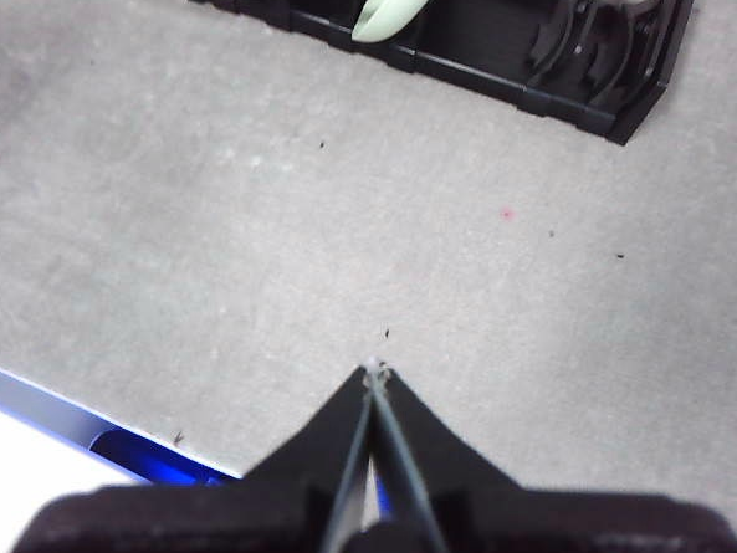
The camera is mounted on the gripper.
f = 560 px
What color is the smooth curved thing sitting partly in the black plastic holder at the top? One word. Green
Checking: how far is the surface at (213, 39) from my camera right now? (in cm) Round it. roughly 49 centimetres
Estimate the camera's range to the surface at (628, 372). (in cm) Round it. roughly 40 centimetres
Depth reading at the surface at (198, 241)? (in cm) Round it. roughly 44 centimetres
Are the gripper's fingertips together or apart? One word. Together
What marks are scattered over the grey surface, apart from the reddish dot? small dark specks
What distance separates the spot at (505, 67) from the camera? (in cm) Round it. roughly 47 centimetres
